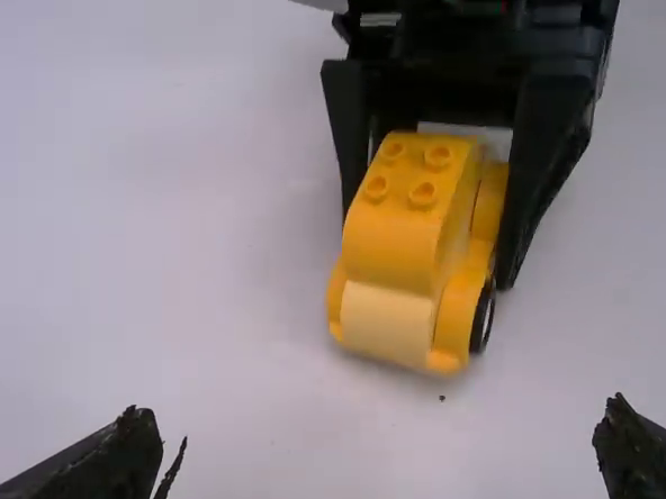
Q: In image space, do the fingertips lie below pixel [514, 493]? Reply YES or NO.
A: NO
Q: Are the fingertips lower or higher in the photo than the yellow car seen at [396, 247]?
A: lower
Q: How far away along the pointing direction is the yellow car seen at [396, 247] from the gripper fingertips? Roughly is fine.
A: roughly 6 centimeters
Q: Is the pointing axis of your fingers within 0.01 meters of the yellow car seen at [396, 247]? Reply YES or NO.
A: NO
